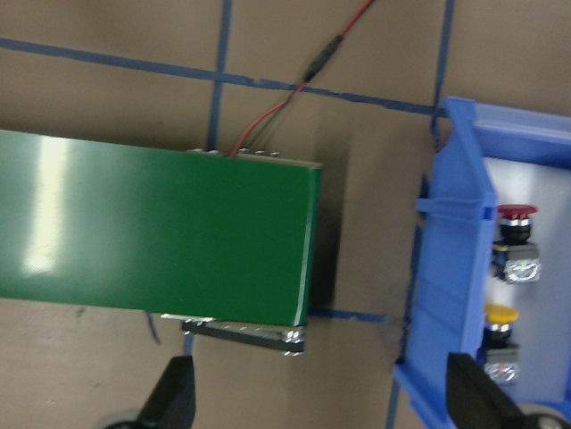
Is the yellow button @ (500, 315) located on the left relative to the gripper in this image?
No.
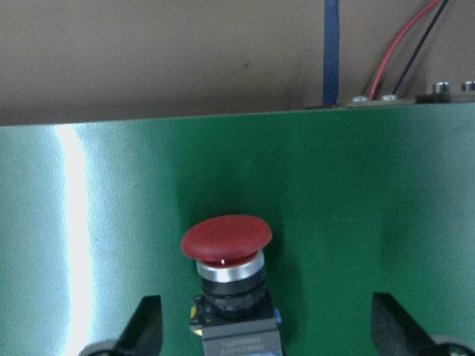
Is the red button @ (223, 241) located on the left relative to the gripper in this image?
Yes.
